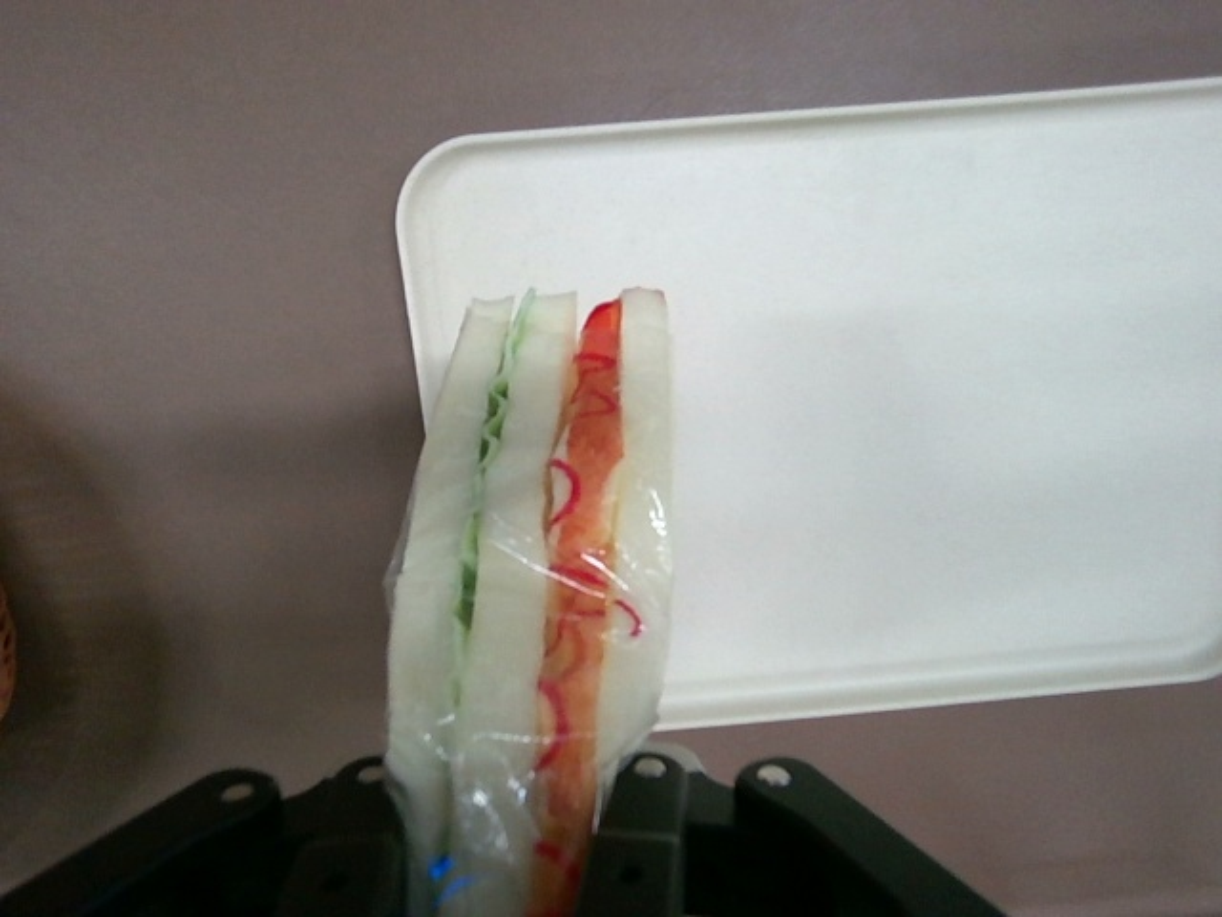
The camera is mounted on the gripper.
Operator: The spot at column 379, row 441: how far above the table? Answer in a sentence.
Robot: It's 0.0 inches up.
